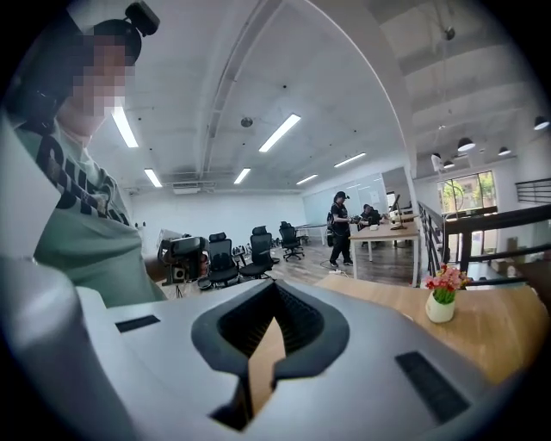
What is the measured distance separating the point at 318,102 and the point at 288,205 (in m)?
4.752

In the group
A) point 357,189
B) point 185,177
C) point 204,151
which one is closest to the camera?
point 204,151

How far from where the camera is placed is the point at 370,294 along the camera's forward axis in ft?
1.692

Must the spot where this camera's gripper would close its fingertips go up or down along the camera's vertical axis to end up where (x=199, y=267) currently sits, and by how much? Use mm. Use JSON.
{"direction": "down", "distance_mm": 65}

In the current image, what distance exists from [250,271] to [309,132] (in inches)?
159.52

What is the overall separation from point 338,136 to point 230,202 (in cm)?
485.1

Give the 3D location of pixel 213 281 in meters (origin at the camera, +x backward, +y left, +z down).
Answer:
(-1.913, 1.033, 1.046)

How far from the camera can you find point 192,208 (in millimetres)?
4572

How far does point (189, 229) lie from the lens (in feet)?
14.558

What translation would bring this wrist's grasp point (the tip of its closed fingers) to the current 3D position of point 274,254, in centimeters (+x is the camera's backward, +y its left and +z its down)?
(-459.4, 4.6, 129.6)

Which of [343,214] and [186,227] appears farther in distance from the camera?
[186,227]

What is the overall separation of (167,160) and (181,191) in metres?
1.403

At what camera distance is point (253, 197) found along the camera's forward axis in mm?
5843

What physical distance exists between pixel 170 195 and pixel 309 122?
5.409 meters

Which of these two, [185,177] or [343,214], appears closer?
[343,214]

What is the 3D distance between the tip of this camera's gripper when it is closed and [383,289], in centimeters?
75.9

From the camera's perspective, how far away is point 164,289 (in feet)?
7.764

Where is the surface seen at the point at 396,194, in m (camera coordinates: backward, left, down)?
(-5.319, -6.310, -1.241)

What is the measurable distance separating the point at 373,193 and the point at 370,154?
5.144 feet

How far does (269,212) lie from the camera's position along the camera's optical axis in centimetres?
609.7

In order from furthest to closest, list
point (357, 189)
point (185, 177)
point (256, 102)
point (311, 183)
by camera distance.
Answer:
point (311, 183) > point (357, 189) > point (185, 177) > point (256, 102)

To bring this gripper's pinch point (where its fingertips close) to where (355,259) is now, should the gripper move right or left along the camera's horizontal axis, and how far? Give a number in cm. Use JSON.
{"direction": "right", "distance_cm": 127.6}

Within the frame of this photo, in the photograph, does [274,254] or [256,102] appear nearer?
[256,102]

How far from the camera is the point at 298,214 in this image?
6810 mm

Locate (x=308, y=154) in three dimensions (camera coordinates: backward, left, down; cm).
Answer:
(-493.2, -134.5, -258.6)

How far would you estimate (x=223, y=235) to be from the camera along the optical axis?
2548 millimetres

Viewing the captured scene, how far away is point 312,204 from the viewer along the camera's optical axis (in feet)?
21.990
